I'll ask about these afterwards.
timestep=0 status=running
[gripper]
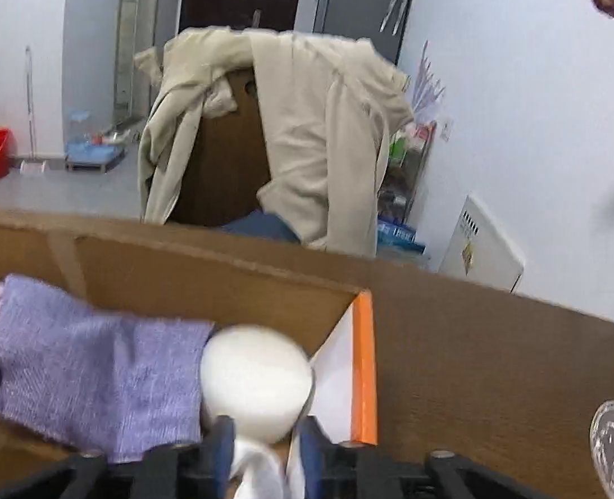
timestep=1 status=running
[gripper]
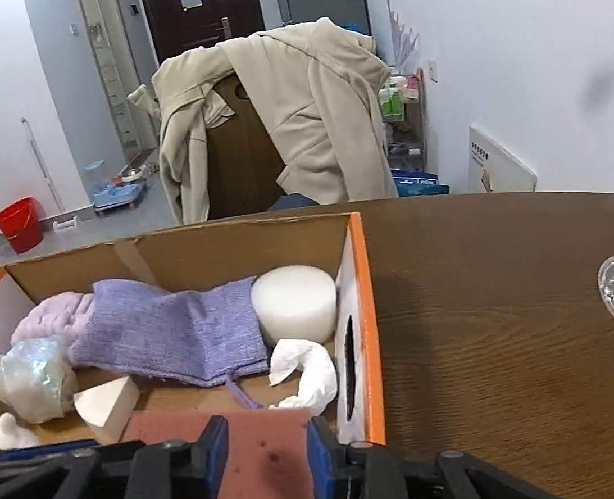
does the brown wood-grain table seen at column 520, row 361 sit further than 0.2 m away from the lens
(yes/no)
Yes
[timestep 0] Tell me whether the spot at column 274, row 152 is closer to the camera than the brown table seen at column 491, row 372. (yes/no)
No
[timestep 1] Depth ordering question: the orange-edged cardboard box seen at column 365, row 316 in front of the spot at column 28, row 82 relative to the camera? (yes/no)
Yes
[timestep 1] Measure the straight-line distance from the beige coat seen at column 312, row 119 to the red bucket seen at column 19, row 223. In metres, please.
2.441 m
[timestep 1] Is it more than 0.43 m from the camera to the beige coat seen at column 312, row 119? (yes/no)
Yes
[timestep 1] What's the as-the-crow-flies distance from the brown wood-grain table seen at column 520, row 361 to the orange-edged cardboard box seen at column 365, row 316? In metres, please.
0.133 m
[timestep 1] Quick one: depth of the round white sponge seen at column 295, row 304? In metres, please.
0.279 m
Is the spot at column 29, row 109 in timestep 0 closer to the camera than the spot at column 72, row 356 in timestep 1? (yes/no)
No
